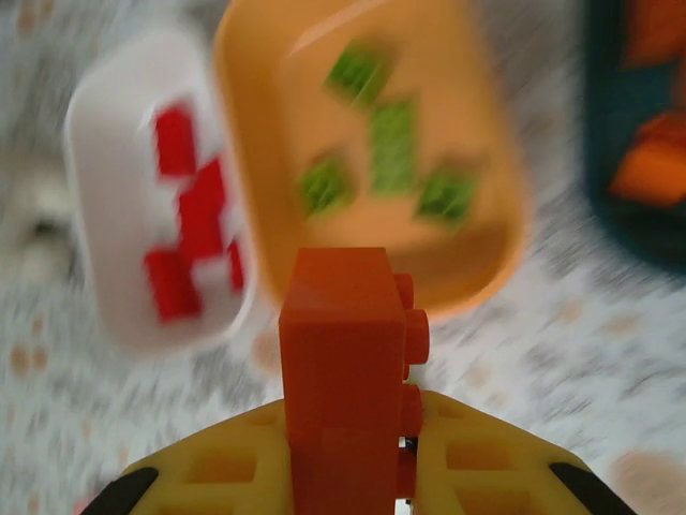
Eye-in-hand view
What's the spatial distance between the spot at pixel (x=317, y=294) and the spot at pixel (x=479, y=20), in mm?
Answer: About 283 millimeters
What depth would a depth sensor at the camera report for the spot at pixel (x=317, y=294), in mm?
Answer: About 68 millimeters
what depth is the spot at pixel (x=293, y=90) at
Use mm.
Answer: About 330 millimeters
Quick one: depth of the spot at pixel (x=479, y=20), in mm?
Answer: About 279 millimeters
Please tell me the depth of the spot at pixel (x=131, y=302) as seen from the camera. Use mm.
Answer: About 359 millimeters
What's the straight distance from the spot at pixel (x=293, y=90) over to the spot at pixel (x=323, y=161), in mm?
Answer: About 64 millimeters
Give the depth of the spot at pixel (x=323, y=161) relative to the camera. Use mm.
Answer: About 319 millimeters
